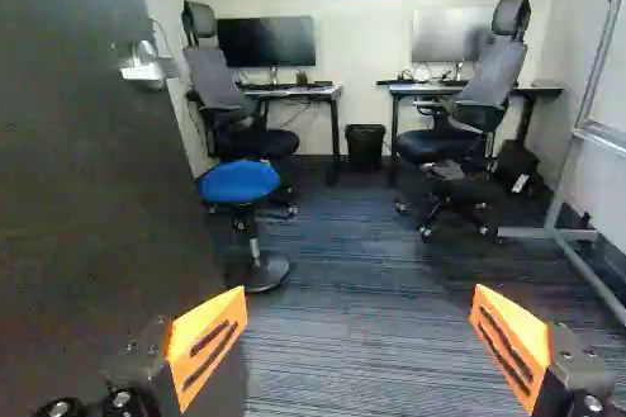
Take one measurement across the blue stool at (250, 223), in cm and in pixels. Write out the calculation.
Physical span ≈ 58.3 cm
Edge pixels: (232, 163), (271, 287)
Apparent span = √((271 − 232)² + (287 − 163)²) = 130 px
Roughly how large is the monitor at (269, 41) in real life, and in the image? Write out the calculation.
Physical span ≈ 77.4 cm
Edge pixels: (220, 43), (313, 40)
Apparent span = √((313 − 220)² + (43 − 40)²) = 93 px
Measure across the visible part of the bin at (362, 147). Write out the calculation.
Physical span ≈ 31.7 cm
Edge pixels: (347, 147), (382, 147)
Apparent span = 382 − 347 = 35 px
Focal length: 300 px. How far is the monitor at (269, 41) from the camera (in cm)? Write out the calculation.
Distance from the camera = focal length × physical span / apparent span = 300 × 77.4 / 93 = 249.7 cm
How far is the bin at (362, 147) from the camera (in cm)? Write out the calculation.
Distance from the camera = focal length × physical span / apparent span = 300 × 31.7 / 35 = 271.7 cm
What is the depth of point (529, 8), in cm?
149.6
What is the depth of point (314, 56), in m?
2.520
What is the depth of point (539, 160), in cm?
242.8
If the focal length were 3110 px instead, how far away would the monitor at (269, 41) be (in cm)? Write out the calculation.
Distance from the camera = focal length × physical span / apparent span = 3110 × 77.4 / 93 = 2588.3 cm
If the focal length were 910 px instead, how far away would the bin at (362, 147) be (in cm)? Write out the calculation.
Distance from the camera = focal length × physical span / apparent span = 910 × 31.7 / 35 = 824.2 cm
